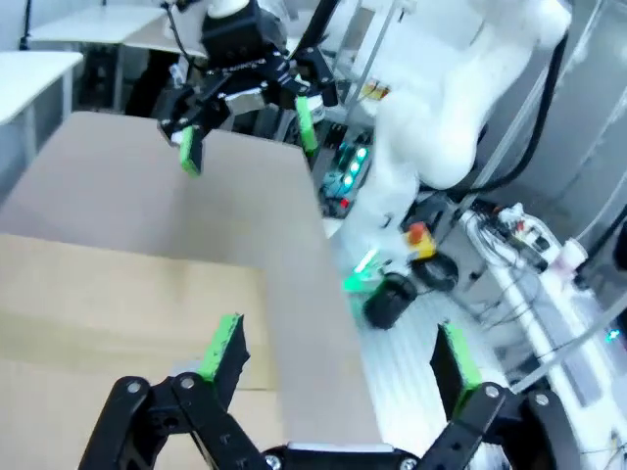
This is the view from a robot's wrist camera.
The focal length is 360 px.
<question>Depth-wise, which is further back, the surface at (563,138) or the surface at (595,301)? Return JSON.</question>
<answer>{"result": "surface at (563,138)"}</answer>
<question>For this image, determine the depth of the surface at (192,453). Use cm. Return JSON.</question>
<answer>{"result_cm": 22.6}</answer>
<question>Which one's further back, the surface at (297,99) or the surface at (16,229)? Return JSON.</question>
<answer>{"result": "surface at (16,229)"}</answer>
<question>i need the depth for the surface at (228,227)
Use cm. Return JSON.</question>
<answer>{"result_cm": 58.4}</answer>
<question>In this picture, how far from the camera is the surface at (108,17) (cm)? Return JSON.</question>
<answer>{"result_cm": 147.8}</answer>
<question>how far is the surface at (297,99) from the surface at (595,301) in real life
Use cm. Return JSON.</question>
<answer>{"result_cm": 126.0}</answer>
